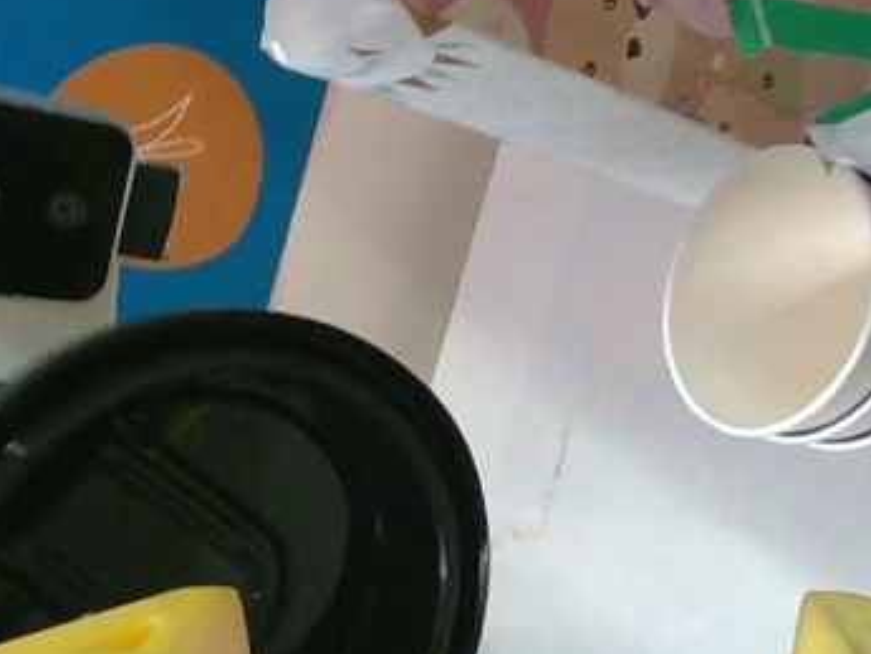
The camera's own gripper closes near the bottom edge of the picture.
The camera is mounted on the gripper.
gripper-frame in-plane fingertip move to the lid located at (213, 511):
Left 0.046 m / down 0.026 m.
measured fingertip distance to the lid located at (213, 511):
0.072 m.
